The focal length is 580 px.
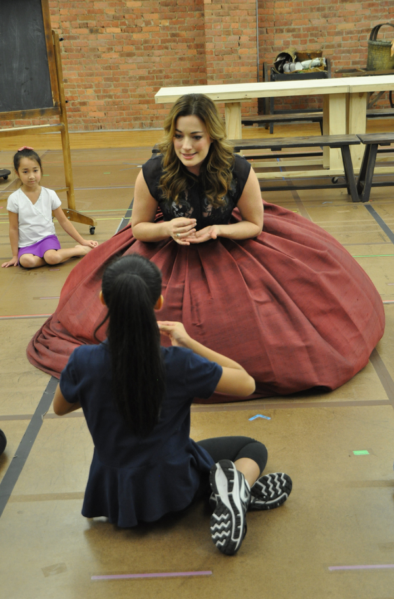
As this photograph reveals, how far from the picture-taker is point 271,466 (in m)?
1.88

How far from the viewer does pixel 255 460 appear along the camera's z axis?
170 centimetres

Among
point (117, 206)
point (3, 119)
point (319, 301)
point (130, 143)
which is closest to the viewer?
point (319, 301)

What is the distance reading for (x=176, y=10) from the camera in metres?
8.63

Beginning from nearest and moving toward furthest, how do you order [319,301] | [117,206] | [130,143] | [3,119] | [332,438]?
[332,438] < [319,301] < [3,119] < [117,206] < [130,143]

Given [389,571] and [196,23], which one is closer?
[389,571]

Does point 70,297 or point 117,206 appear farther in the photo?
point 117,206

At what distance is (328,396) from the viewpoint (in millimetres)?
2266

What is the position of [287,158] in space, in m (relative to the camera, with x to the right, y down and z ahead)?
(1.05, -1.63, 6.78)

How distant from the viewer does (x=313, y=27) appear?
8633 millimetres

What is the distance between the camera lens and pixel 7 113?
4.11 metres

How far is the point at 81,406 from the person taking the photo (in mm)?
1466

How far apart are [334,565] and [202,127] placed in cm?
157

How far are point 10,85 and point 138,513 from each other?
3.58 metres

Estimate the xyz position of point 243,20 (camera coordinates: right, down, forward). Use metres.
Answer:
(0.66, -3.97, 8.31)

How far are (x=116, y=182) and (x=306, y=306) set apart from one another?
4156mm

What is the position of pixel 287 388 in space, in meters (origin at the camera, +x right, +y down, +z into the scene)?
(0.35, 0.34, 2.24)

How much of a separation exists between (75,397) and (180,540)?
51 cm

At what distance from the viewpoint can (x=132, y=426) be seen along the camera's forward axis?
4.50 feet

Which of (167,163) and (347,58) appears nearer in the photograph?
(167,163)

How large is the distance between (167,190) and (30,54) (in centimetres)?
251

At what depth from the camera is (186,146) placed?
7.34 feet

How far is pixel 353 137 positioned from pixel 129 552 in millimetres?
4128
